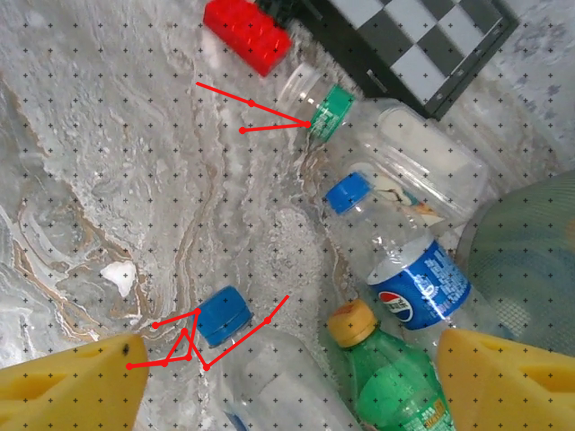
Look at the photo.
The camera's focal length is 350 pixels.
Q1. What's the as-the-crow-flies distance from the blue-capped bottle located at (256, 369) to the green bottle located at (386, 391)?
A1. 8.2 centimetres

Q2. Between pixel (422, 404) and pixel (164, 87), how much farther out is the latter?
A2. 5.1 centimetres

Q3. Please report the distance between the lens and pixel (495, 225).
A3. 28.4 centimetres

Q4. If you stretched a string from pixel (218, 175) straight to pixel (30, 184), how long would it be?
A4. 11.3 centimetres

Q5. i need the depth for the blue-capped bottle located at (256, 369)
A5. 18.2 centimetres

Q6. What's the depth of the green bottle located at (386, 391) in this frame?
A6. 20.6 centimetres

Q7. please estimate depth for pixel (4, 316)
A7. 19.1 centimetres

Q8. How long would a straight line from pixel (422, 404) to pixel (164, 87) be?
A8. 26.6 centimetres

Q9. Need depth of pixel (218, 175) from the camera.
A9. 25.1 centimetres

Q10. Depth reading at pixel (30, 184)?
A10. 20.9 centimetres

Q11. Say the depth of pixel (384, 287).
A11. 23.9 centimetres

